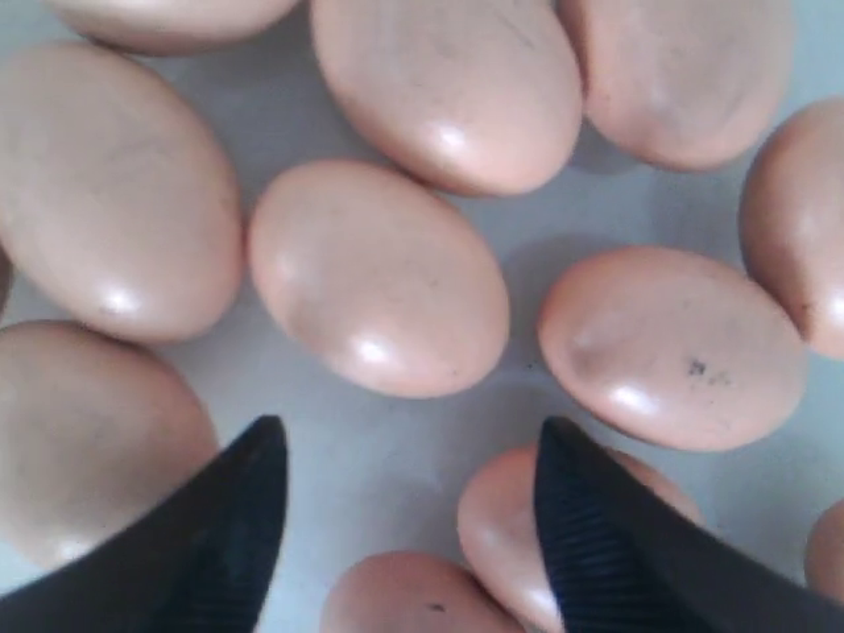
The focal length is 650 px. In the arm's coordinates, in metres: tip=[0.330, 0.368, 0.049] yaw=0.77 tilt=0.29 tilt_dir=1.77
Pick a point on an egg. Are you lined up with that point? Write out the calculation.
Egg: at (380, 277)
Going straight down, the gripper lands at: (384, 392)
Gap right in the picture ≈ -0.008 m
Gap up in the picture ≈ 0.035 m
Picture right, in the arm's axes = (cos(yaw), sin(yaw)) = (cos(0.77), sin(0.77)) = (0.718, 0.696)
Picture up, in the arm's axes = (-sin(yaw), cos(yaw)) = (-0.696, 0.718)
Move = gap right × picture right + gap up × picture up = -0.008 × (0.718, 0.696) + 0.035 × (-0.696, 0.718) = (-0.030, 0.020) m
Goal = tip + move = (0.330, 0.368) + (-0.030, 0.020) = (0.300, 0.388) m
Distance to move = √((-0.030)² + 0.020²) = 0.036 m
Lined up (within 0.02 m)? 0.036 ≥ 0.02, so no
